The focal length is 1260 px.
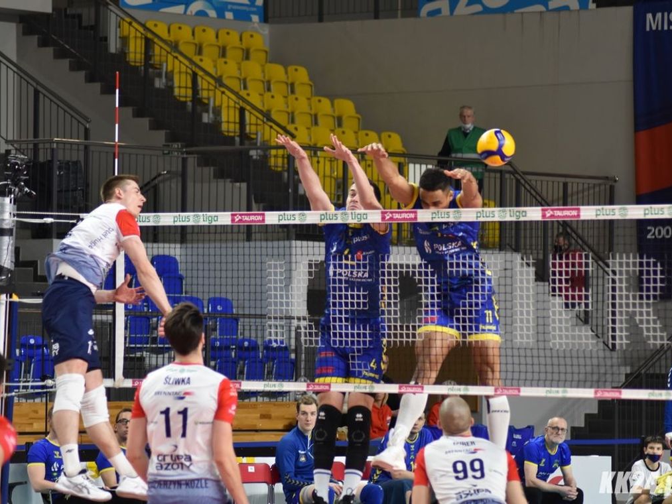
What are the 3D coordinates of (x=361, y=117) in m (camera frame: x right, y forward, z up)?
(0.50, 24.34, 2.60)

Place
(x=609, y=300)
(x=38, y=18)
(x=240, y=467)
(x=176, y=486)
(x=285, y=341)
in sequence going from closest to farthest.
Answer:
1. (x=176, y=486)
2. (x=609, y=300)
3. (x=240, y=467)
4. (x=285, y=341)
5. (x=38, y=18)

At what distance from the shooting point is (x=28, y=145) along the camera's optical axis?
63.8 feet

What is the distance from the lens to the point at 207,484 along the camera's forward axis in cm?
701

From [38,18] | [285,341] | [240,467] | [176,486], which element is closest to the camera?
[176,486]

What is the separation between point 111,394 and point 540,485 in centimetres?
594

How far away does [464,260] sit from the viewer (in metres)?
9.54

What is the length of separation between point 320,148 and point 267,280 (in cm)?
218

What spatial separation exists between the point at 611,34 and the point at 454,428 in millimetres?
15198

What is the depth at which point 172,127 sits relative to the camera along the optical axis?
21.3m

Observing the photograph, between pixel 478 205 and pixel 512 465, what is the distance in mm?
2113

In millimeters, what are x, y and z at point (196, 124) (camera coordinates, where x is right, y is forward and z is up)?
(-2346, 21177, 2141)

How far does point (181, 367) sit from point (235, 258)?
34.2 feet

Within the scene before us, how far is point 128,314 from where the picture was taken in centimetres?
1397

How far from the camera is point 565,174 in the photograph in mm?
22237

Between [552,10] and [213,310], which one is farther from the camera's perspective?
[552,10]

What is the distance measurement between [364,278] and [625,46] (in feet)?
45.4

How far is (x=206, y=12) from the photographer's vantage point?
79.7 ft

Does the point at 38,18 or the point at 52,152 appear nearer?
the point at 52,152

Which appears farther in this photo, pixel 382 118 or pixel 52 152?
pixel 382 118

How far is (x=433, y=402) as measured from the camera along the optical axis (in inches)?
723

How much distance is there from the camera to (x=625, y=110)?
22.2 meters

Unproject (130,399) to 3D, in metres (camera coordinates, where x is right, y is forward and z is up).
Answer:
(-2.74, 16.80, -1.96)
